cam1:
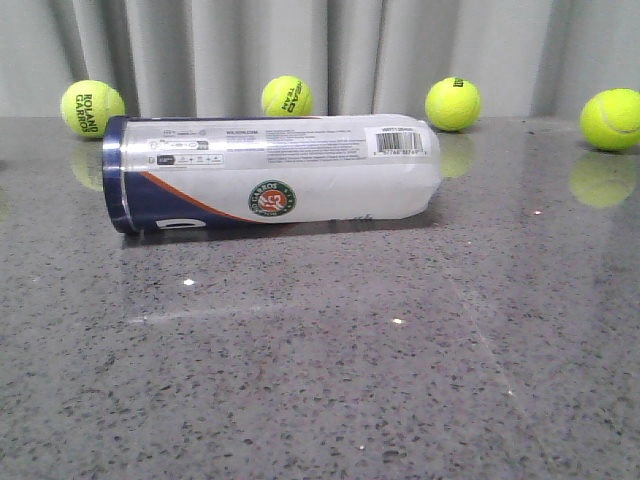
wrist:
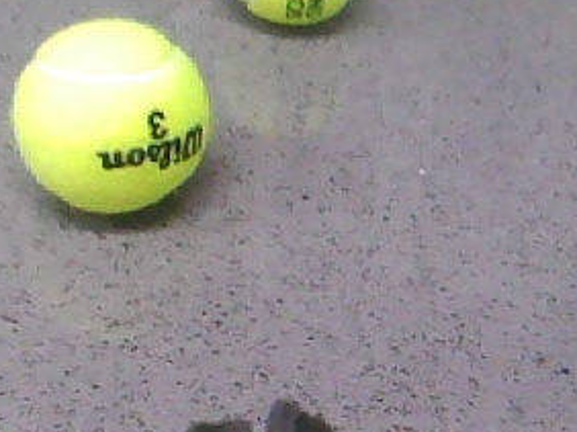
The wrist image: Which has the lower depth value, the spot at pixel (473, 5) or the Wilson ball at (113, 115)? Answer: the Wilson ball at (113, 115)
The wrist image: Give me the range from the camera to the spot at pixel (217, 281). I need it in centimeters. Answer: 34.6 cm
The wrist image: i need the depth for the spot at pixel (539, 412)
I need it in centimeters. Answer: 31.2 cm
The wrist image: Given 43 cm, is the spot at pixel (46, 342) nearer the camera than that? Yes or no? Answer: yes
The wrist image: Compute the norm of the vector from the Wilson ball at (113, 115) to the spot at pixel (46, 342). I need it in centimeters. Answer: 7.7 cm
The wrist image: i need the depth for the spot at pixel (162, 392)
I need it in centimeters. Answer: 30.7 cm
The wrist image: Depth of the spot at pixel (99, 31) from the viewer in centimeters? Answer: 34.0 cm
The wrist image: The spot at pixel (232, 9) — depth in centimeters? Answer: 50.0 cm
